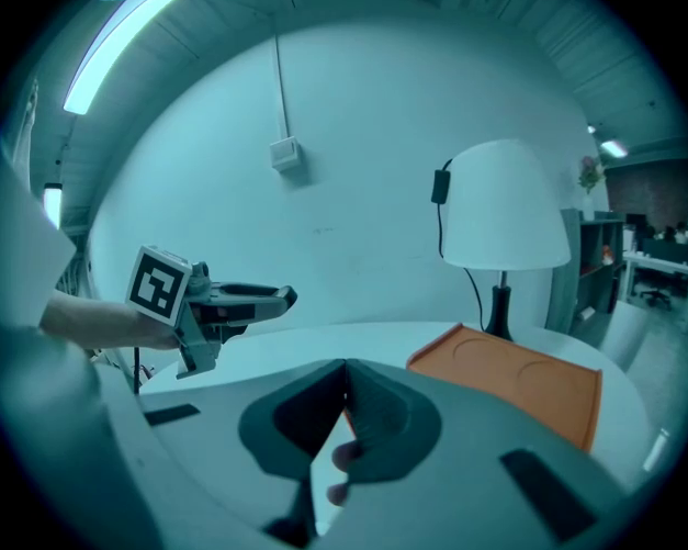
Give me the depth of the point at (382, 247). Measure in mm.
488
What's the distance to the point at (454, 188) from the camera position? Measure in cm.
21.2
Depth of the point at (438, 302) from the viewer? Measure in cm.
49.8
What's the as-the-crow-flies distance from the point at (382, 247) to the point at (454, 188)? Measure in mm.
287
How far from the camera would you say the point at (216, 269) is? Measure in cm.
56.8
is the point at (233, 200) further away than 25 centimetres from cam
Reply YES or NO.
YES
